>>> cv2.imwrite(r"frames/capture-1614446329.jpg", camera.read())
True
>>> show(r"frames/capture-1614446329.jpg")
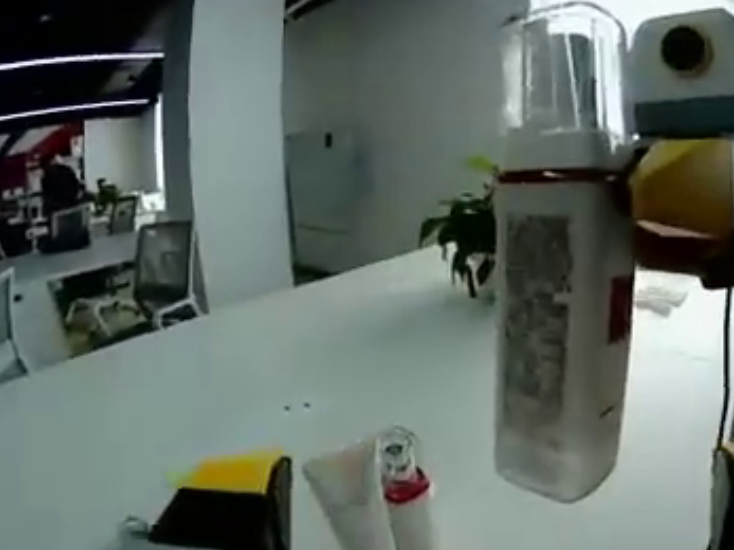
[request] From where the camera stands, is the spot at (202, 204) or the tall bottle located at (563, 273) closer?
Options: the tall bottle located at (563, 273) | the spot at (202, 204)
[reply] the tall bottle located at (563, 273)
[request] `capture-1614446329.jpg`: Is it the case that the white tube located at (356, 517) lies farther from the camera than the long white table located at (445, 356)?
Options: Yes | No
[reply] No
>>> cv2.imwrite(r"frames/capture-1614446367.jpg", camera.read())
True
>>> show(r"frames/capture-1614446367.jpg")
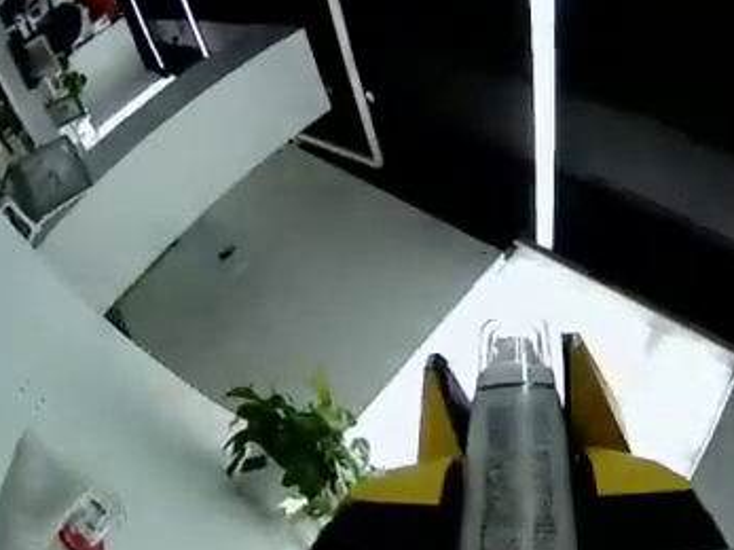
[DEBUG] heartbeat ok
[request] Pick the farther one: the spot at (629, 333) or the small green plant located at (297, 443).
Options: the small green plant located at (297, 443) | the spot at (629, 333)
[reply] the spot at (629, 333)
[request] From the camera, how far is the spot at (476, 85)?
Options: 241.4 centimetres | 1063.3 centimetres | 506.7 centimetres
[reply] 241.4 centimetres
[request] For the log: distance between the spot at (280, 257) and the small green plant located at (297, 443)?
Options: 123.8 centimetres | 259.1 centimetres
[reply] 259.1 centimetres
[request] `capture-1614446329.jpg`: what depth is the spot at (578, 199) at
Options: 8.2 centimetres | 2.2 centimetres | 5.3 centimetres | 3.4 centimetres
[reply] 8.2 centimetres
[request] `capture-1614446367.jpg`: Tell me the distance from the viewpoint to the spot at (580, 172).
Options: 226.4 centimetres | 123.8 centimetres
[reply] 226.4 centimetres
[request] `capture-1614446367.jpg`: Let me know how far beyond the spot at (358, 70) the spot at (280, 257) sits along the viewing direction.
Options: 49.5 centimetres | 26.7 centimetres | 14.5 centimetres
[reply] 49.5 centimetres
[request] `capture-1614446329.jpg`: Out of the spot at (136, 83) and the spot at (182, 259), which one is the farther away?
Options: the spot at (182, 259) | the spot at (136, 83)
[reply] the spot at (136, 83)
